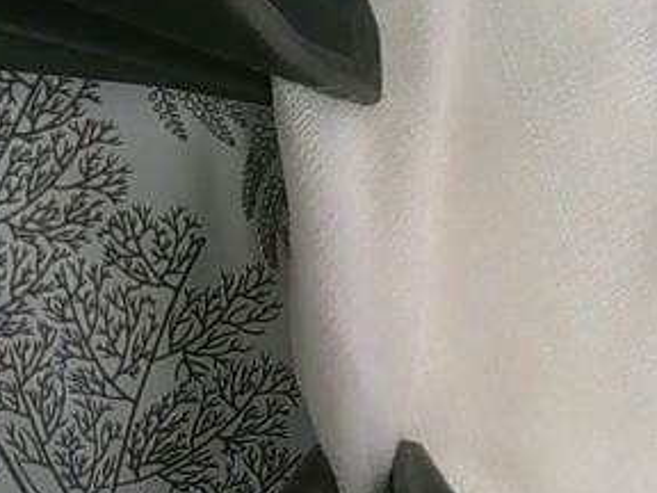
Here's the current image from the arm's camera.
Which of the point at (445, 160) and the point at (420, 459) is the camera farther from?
point at (445, 160)
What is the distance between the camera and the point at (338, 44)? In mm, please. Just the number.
132
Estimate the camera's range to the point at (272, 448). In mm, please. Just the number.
154
